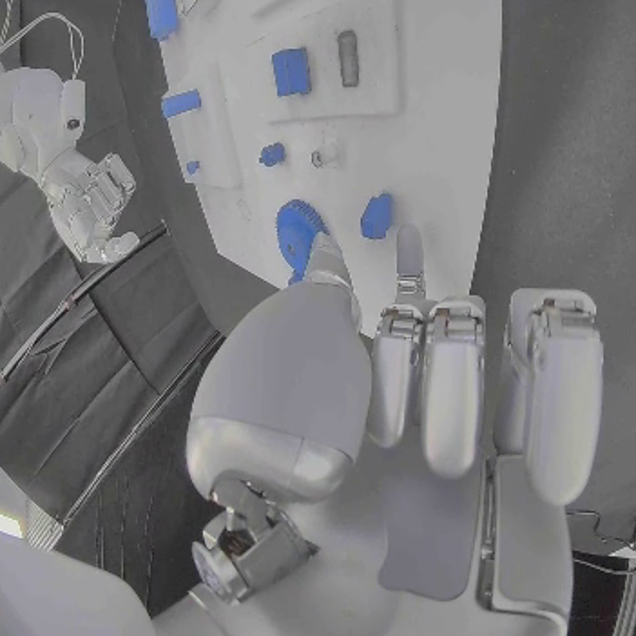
The small blue peg at column 377, row 218 closer than 30 centimeters to the lens? (Y/N)
Answer:
Y
The surface at column 167, row 488 closer than 200 centimeters to the lens? (Y/N)
Answer:
Y
The surface at column 299, row 111 closer than 9 centimeters to the lens? (Y/N)
Answer:
N
The surface at column 352, row 223 closer than 30 centimeters to the lens? (Y/N)
Answer:
Y
The surface at column 359, row 96 closer than 20 centimeters to the lens? (Y/N)
Answer:
Y
The surface at column 192, row 211 closer than 70 centimeters to the lens? (Y/N)
Answer:
Y
Compute the norm of the vector from the small blue peg at column 377, row 218 to the surface at column 468, row 58. (in cm) Roughly is fine.
Answer:
9 centimeters
